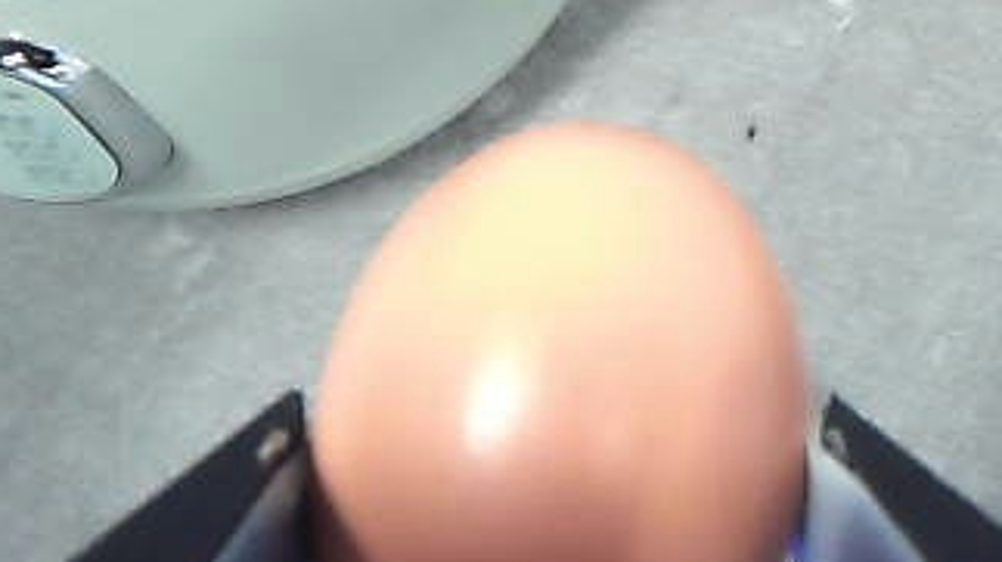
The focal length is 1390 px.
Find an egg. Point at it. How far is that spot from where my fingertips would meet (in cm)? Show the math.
Where the fingertips would meet: pixel (553, 427), depth ~ 13.4 cm
Egg: pixel (563, 411), depth ~ 10.3 cm
Ahead = object depth - fingertip depth = 10.3 - 13.4 = -3.1 cm
Right of the fingertips ~ 0.1 cm
Down from the fingertips ~ -0.7 cm
Distance = sqrt(ahead**2 + right**2 + down**2) = sqrt((-3.1)**2 + 0.1**2 + (-0.7)**2) = 3.2 cm
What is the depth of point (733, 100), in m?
0.401
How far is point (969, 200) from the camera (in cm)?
37.9
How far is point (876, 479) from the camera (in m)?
0.109
